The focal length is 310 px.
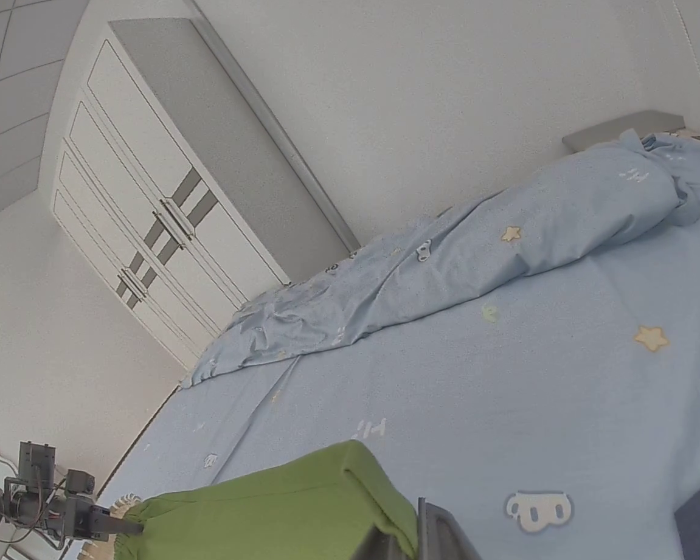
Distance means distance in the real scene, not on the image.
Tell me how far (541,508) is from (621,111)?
1.50 meters

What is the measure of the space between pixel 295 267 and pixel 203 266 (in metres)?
0.51

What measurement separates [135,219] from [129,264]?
0.40 m

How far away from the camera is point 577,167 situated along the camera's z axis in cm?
48.4

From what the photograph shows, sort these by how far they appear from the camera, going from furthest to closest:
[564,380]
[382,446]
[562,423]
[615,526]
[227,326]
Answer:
[227,326] > [382,446] > [564,380] > [562,423] > [615,526]

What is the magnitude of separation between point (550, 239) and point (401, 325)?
0.28m

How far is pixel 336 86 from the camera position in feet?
4.62

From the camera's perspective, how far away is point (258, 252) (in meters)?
1.39

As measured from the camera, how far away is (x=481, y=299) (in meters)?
0.46

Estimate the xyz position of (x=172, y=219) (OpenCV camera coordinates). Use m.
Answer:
(-0.860, -0.317, 1.480)

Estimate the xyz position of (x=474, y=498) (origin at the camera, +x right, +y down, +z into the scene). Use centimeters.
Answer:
(9.9, 17.8, 20.5)

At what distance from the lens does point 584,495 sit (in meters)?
0.15

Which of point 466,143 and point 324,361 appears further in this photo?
point 466,143

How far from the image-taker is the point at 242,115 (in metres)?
1.53

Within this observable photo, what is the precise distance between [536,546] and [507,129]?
1.44 m

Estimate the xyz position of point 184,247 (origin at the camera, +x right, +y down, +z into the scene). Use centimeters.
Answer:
(-82.9, -18.6, 154.6)

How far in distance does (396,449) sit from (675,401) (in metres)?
0.28

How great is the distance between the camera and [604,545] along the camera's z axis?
112mm

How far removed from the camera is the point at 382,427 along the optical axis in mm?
349

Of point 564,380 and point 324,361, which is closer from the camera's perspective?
point 564,380

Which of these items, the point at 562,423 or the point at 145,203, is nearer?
the point at 562,423

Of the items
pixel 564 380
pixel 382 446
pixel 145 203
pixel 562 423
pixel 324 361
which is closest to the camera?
pixel 562 423

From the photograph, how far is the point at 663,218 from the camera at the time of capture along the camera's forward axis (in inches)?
12.35
